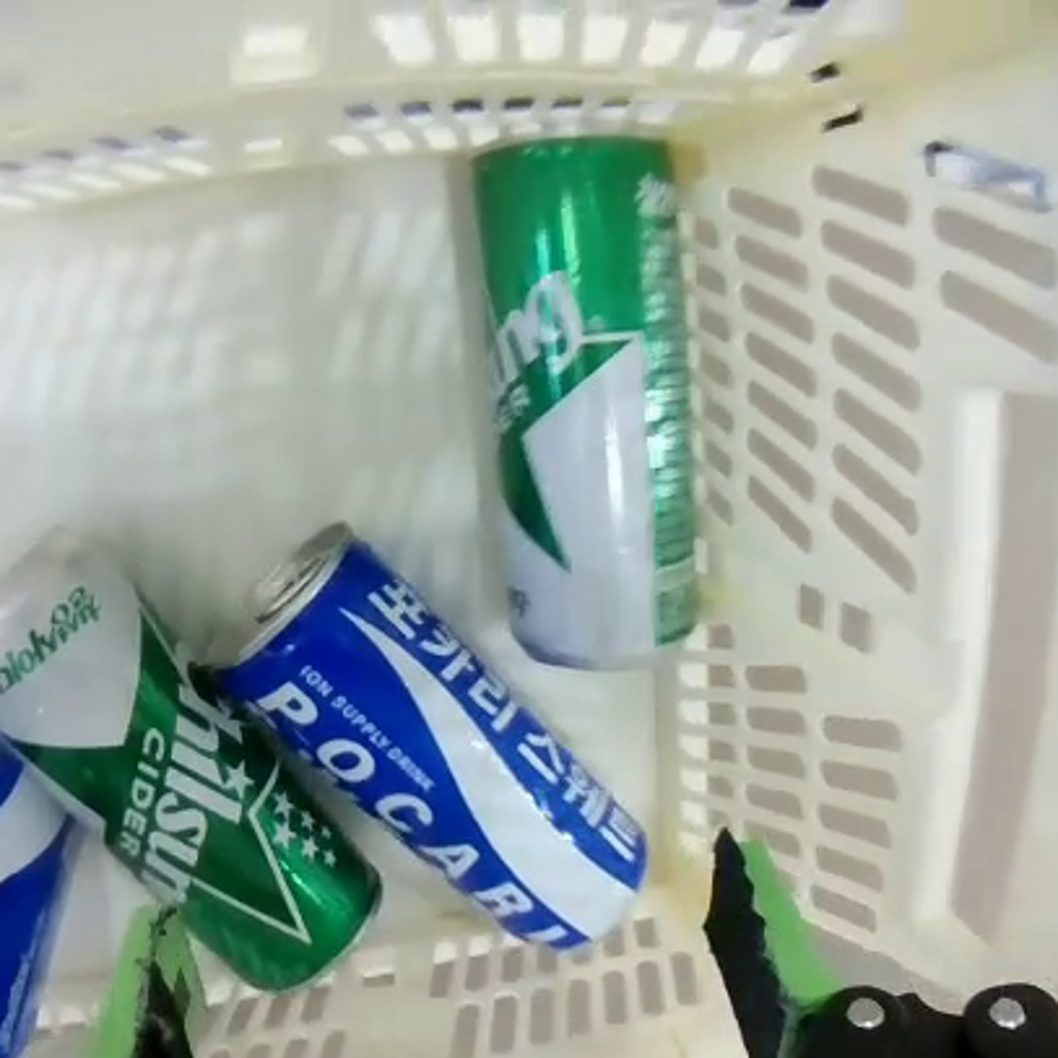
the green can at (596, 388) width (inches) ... 1.9
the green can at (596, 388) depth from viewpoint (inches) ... 8.5
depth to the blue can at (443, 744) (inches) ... 9.2
